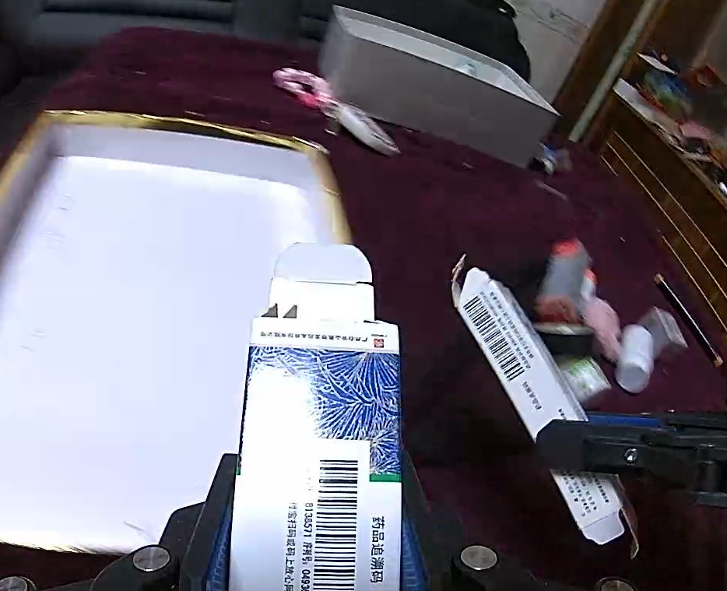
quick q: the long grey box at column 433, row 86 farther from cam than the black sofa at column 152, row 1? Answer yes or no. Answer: No
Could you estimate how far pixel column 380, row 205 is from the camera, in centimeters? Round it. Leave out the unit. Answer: 43
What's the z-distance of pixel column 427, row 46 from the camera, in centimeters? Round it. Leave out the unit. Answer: 66
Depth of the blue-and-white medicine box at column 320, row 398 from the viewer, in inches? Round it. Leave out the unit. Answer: 4
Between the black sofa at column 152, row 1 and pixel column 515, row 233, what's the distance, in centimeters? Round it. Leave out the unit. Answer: 131
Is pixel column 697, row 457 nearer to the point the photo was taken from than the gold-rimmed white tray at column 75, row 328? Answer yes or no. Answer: Yes
